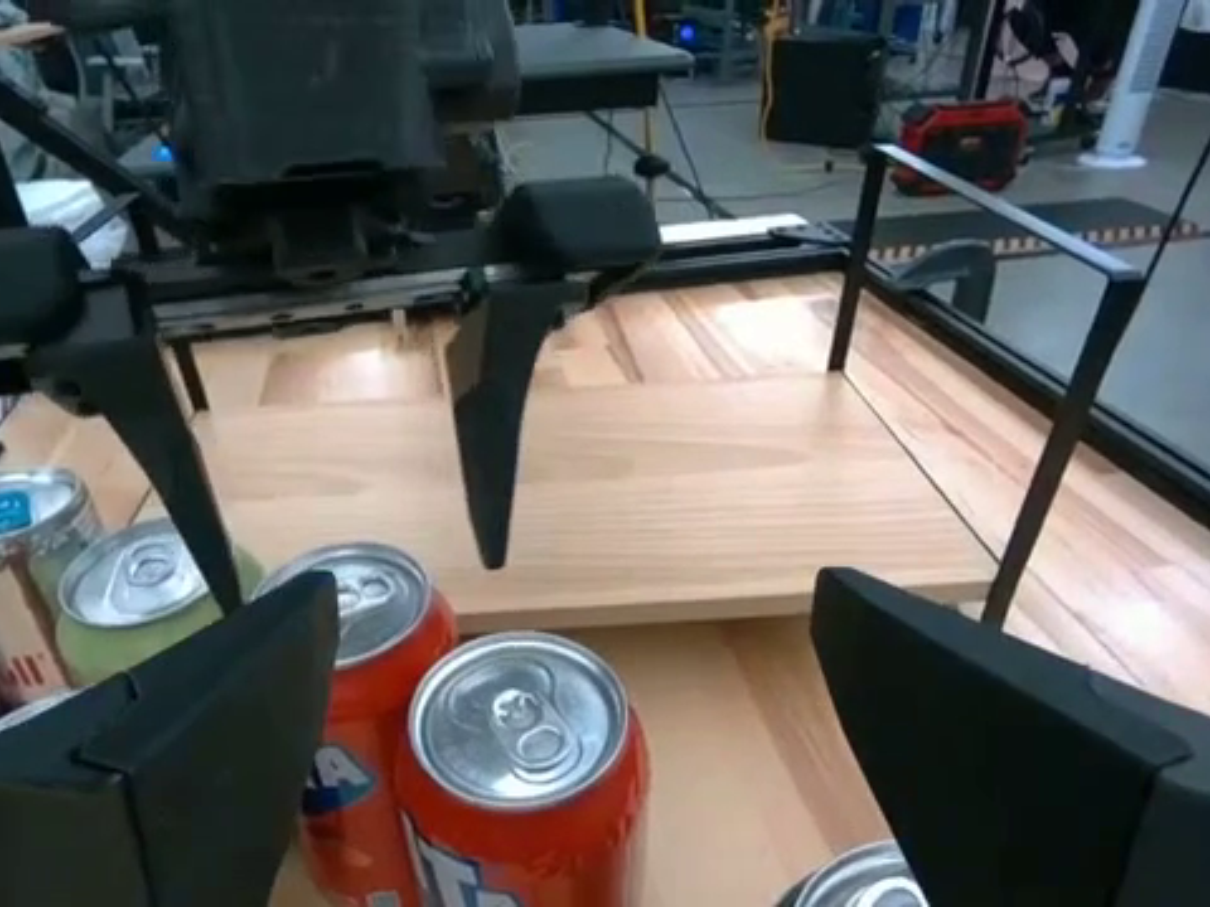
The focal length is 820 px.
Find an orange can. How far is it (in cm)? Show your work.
Position in the image: (523, 767)
Opposite edges: (399, 769), (649, 769)
Apparent size = 649 − 399 = 250 px
Real size ≈ 6.0 cm
Depth = focal length × real size / apparent size = 820 × 6.0 / 250 = 19.7 cm
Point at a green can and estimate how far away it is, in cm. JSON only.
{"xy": [137, 595], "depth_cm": 25.2}
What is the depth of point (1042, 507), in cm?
31.6
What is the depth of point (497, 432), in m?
0.226
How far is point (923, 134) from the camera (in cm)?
335.8
